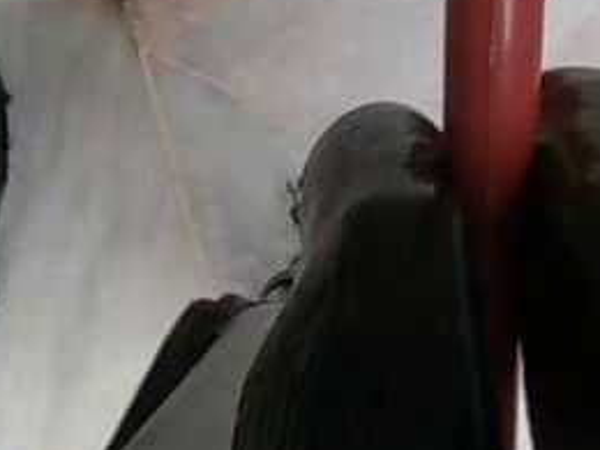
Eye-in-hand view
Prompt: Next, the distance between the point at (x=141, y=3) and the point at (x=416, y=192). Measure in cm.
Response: My estimate is 56.4 cm.

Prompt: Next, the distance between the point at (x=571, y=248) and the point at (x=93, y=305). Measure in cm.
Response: My estimate is 59.9 cm.

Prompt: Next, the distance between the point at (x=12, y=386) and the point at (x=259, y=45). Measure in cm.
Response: My estimate is 29.2 cm.

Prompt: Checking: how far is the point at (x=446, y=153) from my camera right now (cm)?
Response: Around 8.3 cm.

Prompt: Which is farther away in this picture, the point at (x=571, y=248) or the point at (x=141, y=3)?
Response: It would be the point at (x=141, y=3).

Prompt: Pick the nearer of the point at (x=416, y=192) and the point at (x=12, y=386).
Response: That's the point at (x=416, y=192).

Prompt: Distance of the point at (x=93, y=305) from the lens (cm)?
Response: Estimated at 64.4 cm.

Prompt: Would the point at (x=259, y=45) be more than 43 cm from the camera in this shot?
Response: yes

